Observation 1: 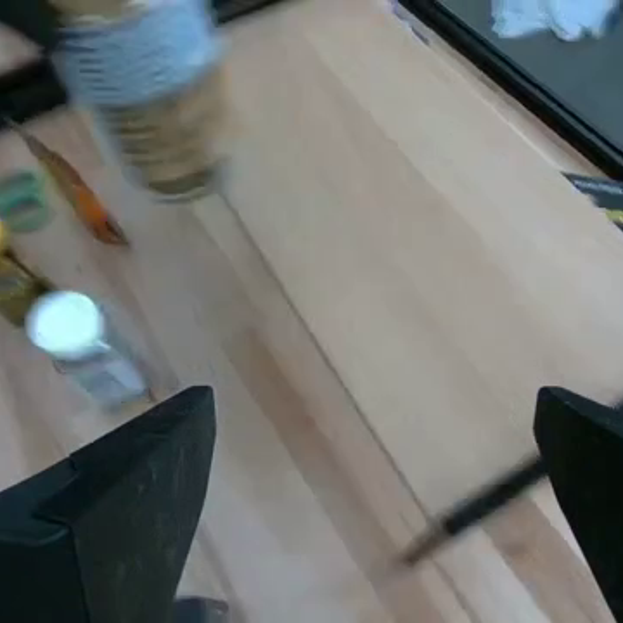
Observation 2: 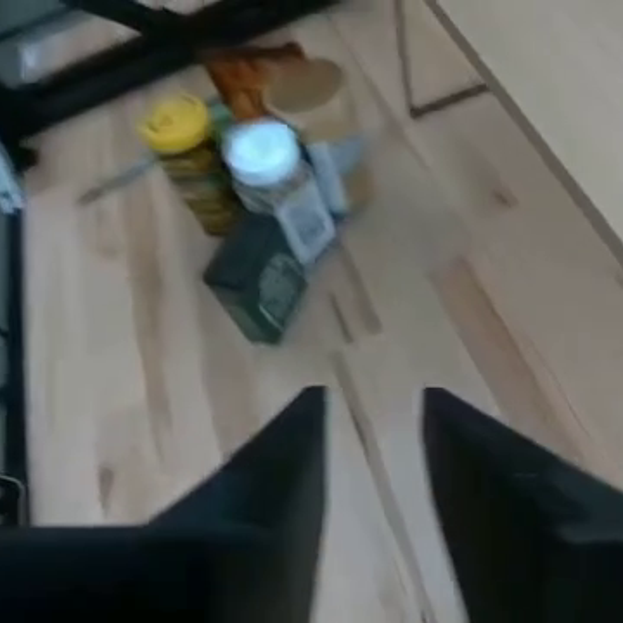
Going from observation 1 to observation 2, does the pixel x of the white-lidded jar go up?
yes

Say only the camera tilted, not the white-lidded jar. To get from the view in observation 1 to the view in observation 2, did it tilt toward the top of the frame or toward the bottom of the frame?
toward the bottom of the frame

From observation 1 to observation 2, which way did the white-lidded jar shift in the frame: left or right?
right

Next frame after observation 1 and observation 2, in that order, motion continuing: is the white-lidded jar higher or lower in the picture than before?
higher

